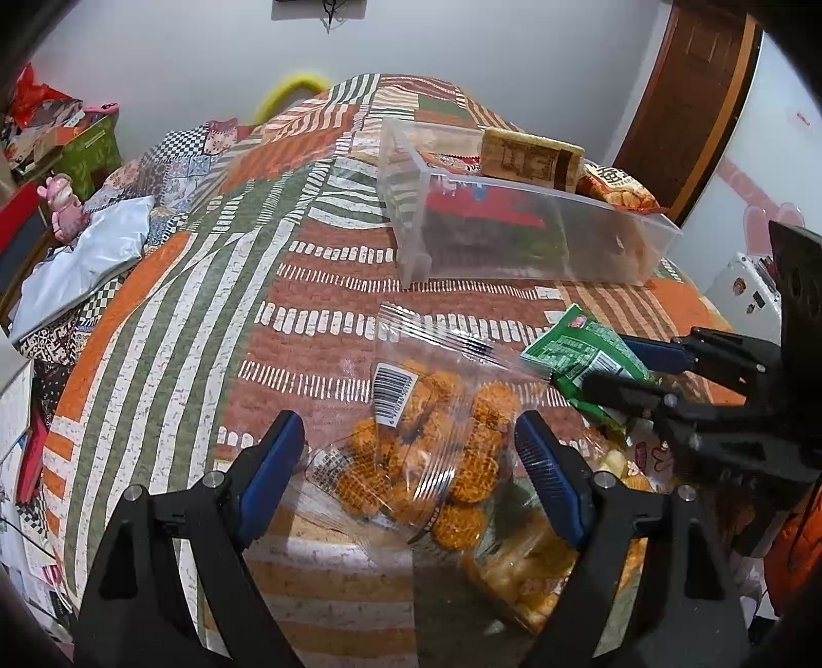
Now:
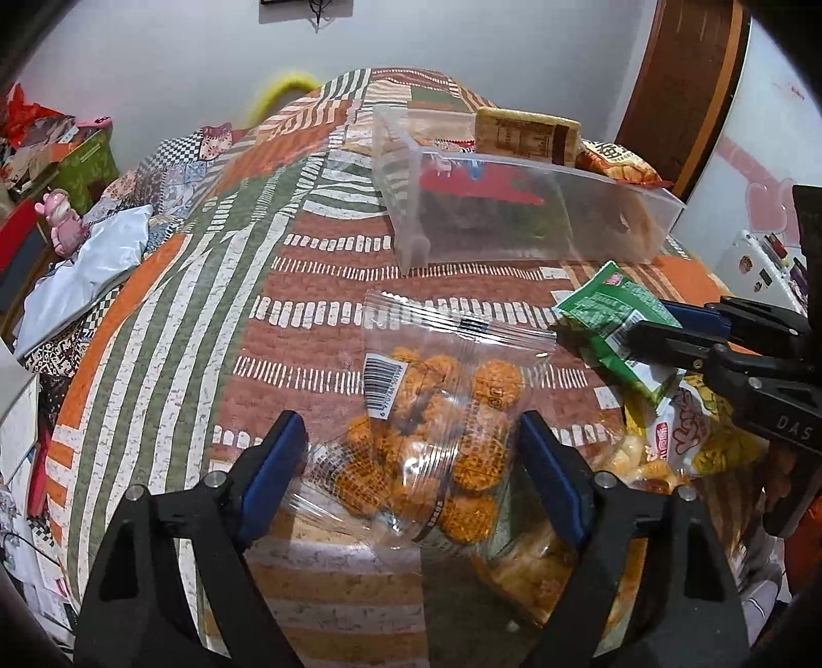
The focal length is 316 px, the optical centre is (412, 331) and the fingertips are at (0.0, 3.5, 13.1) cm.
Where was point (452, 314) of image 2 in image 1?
[451, 331]
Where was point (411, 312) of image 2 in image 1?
[410, 327]
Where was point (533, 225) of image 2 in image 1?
[532, 246]
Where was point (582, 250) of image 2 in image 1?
[577, 271]
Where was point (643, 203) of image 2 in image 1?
[640, 229]
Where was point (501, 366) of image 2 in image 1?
[502, 389]
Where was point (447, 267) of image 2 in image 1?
[446, 283]
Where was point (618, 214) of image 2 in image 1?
[615, 238]
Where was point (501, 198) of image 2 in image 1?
[502, 219]
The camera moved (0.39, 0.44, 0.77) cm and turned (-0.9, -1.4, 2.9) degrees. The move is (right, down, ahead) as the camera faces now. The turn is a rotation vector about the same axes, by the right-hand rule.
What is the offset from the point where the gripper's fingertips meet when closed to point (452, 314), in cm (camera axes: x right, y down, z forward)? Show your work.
Same point in image 1: (451, 331)
Lens distortion: small
Without the rotation = (451, 331) rotated by (0.9, 1.4, -2.9) degrees = (459, 324)
Shift in y = 324 - 314 = 10 px
Pixels from centre = 324 - 331 = -7 px
Depth = (focal length × move down - pixels from centre × move ahead) / shift = (316 × 0.44 - (-7) × 0.77) / 10 = (139.04 - (-5.39)) / 10 = 144.43 / 10 = 14.4 cm
Right of the camera = (x - centre x) × depth / focal length = (452 - 412) × 14.4 / 316 = 1.8 cm
Down from the camera = (y - centre y) × depth / focal length = (314 - 331) × 14.4 / 316 = -0.8 cm
Offset = (right, down, depth) - fingertips = (1.8, -0.8, 14.4) - (0.0, 3.5, 13.1) = (1.8, -4.3, 1.3) cm
Between the fingers? no
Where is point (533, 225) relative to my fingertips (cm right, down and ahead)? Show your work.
Same point in image 1: (532, 246)
Lens distortion: too large to triangulate
Depth by eye ≈ 18.2 cm
Right of the camera ≈ 7.7 cm
Down from the camera ≈ -6.7 cm
Offset = (right, down, depth) - fingertips = (7.7, -6.7, 18.2) - (0.0, 3.5, 13.1) = (7.7, -10.2, 5.1) cm
Between the fingers? no
